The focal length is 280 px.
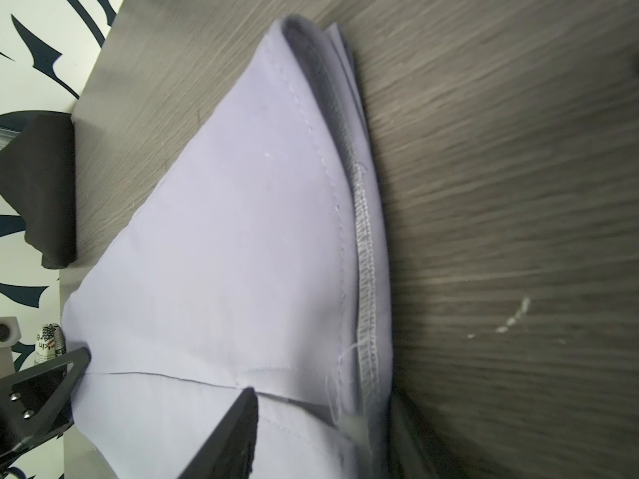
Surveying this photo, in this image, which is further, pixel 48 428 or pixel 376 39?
pixel 48 428

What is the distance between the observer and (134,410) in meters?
0.233

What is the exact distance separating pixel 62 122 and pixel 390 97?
587 millimetres

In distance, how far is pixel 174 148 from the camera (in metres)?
0.213

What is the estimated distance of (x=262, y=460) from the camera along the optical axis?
5.10 inches

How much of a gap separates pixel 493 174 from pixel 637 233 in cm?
3.2

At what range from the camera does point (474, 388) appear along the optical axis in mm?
80

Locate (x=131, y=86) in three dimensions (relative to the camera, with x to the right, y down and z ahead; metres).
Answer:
(-0.190, -0.146, 0.288)

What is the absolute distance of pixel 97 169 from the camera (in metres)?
0.377

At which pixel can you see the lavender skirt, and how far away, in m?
[224,228], 0.137 m

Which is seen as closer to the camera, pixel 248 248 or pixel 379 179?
pixel 379 179

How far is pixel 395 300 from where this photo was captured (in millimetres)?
96

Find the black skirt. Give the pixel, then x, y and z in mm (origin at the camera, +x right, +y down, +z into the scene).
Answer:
(43,186), at (-439, -80, 450)

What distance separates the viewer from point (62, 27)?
0.378 metres

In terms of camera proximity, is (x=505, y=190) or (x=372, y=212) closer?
(x=505, y=190)

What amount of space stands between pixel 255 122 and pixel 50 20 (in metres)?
0.458

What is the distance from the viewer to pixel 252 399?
0.087m

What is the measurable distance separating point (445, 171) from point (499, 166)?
1.4 centimetres

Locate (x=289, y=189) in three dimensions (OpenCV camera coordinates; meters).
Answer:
(-0.012, -0.018, 0.111)
